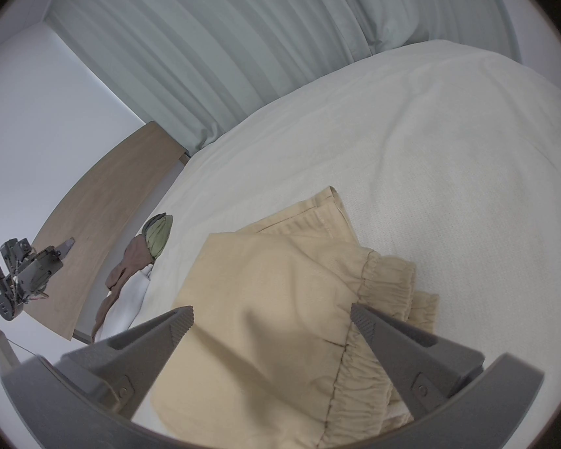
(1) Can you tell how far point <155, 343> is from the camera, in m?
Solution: 0.05 meters.
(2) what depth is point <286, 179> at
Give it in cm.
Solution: 27 centimeters.
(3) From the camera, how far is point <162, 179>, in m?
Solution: 1.03 meters.
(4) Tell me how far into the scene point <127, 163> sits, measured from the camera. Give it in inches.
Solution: 32 inches.
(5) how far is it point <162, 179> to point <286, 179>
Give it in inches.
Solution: 46 inches.
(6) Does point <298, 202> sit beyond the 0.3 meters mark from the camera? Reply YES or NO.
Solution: NO.
